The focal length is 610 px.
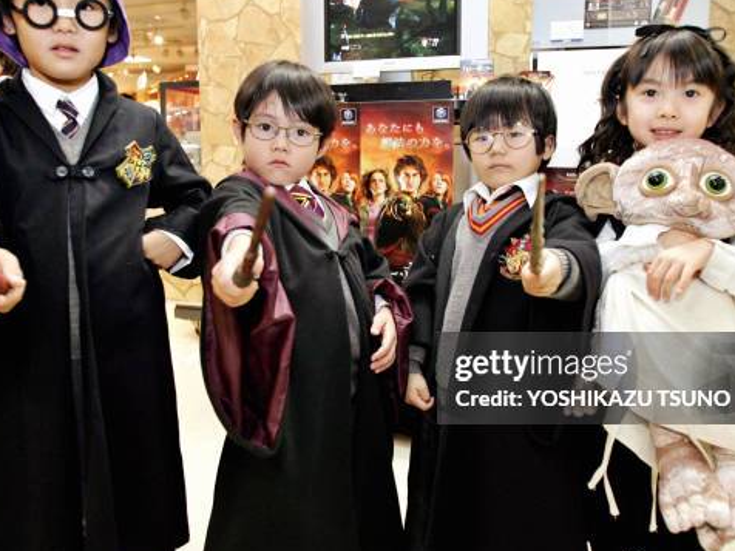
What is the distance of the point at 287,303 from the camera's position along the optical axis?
1.17 metres

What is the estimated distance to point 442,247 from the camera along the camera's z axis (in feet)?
4.62

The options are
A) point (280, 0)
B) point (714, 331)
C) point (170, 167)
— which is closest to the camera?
point (714, 331)

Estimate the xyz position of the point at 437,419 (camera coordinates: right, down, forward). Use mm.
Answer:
(156, 321, 1366)

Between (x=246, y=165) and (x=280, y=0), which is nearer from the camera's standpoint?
(x=246, y=165)

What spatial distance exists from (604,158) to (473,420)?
643 mm

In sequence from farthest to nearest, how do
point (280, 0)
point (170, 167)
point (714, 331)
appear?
point (280, 0) > point (170, 167) > point (714, 331)

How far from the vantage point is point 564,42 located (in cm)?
242

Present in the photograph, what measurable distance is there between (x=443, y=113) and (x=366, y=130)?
1.00ft

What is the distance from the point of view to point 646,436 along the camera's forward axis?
3.81ft

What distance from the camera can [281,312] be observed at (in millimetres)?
1135

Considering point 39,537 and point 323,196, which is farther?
point 323,196

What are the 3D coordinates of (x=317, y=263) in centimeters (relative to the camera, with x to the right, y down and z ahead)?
(-11, -3, 126)

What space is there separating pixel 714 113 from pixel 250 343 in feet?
3.36

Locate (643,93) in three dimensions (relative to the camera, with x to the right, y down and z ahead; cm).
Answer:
(54, -36, 120)

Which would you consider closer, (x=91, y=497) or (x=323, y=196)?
(x=91, y=497)

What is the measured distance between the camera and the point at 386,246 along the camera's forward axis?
244 centimetres

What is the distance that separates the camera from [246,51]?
4115 millimetres

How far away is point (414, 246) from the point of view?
94.7 inches

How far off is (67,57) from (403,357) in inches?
36.7

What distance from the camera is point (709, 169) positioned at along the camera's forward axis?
1129mm

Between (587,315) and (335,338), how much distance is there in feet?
1.63

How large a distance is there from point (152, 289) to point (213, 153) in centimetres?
330
